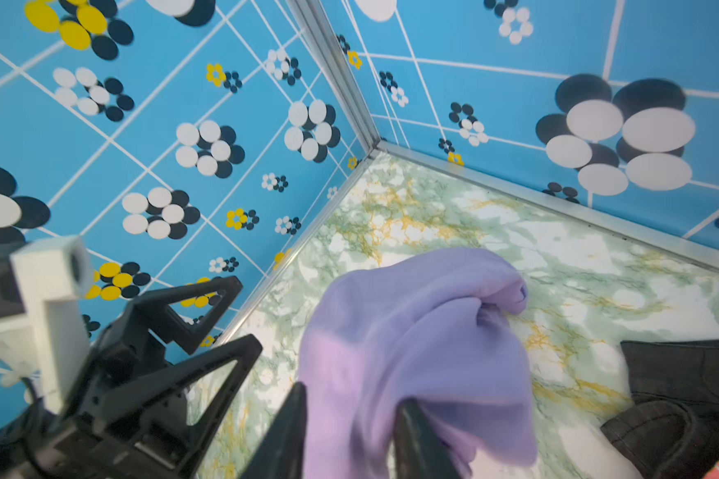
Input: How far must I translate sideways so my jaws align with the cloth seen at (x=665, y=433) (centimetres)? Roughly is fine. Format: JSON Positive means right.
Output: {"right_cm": 31}
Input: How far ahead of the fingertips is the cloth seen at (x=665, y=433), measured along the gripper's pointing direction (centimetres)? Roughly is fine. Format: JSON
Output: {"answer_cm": 9}
